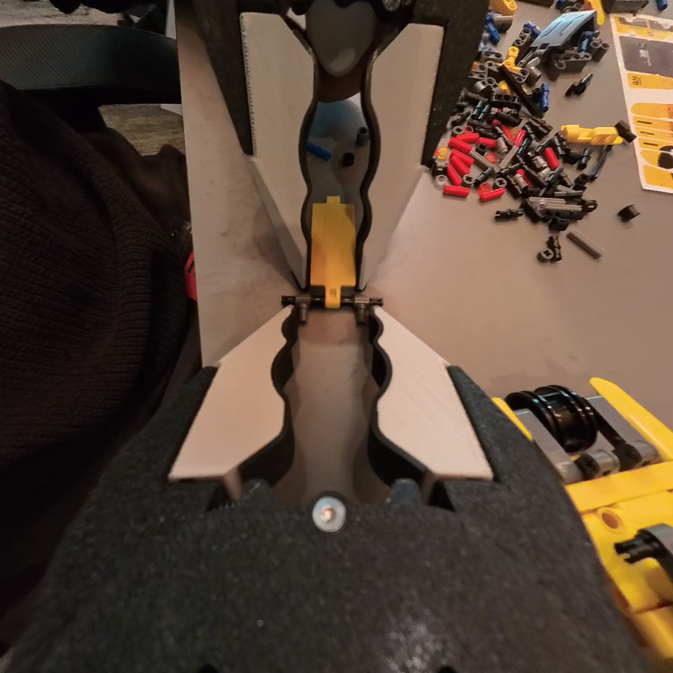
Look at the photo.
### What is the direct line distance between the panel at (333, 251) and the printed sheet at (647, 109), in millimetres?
274 mm

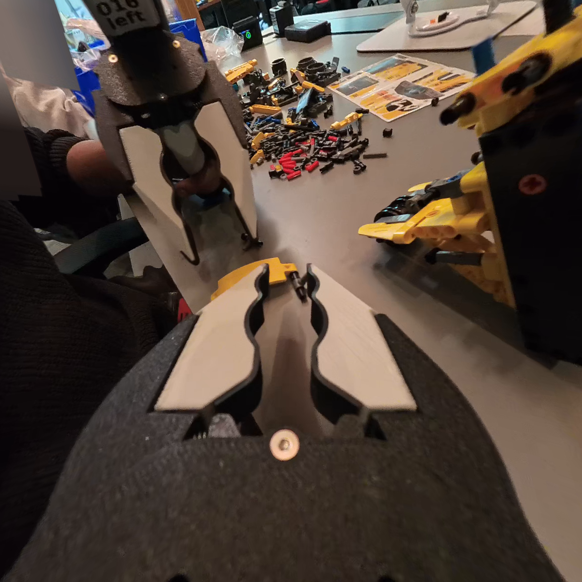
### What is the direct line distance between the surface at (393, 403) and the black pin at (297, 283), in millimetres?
121 mm

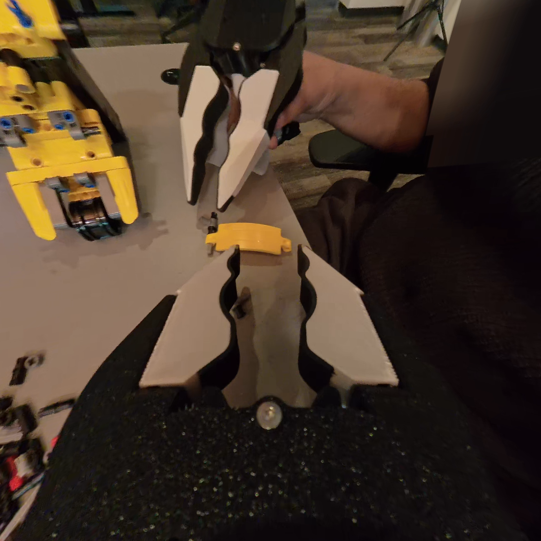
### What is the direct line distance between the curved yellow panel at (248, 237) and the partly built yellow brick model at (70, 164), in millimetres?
130 mm

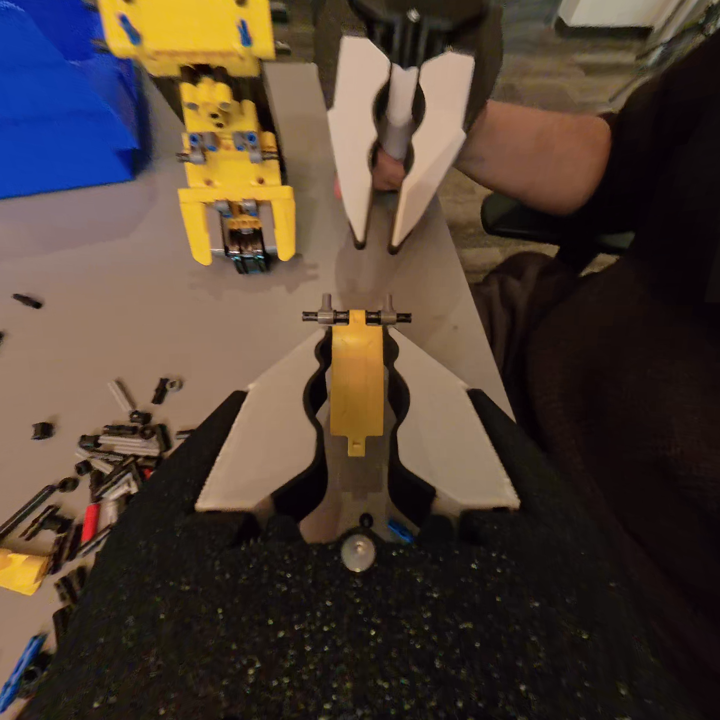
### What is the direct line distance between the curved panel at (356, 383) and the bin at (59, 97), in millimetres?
258 mm

